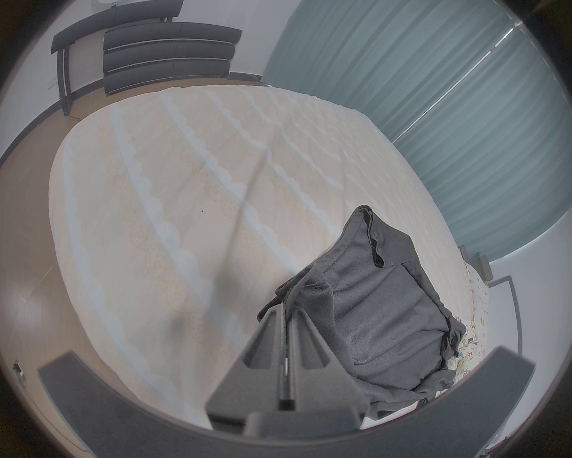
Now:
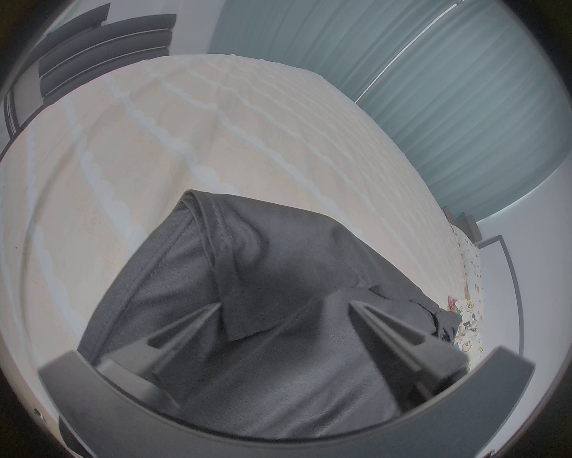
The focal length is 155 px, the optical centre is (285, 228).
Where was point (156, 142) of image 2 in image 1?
[322, 175]
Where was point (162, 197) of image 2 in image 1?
[339, 212]
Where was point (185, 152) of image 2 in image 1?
[339, 188]
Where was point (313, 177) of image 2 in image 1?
[387, 214]
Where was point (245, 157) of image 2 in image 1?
[361, 197]
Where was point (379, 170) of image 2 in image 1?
[415, 211]
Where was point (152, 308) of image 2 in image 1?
[350, 265]
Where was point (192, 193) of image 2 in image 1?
[354, 214]
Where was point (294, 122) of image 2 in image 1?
[371, 173]
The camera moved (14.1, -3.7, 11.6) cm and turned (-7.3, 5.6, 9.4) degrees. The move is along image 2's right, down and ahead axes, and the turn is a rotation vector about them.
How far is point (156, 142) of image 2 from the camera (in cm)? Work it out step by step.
Match in image 1: (322, 175)
Lens distortion: too large to triangulate
Estimated depth: about 10.8 cm
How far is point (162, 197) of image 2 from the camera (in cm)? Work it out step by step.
Match in image 1: (339, 212)
Lens distortion: too large to triangulate
Estimated depth: about 9.6 cm
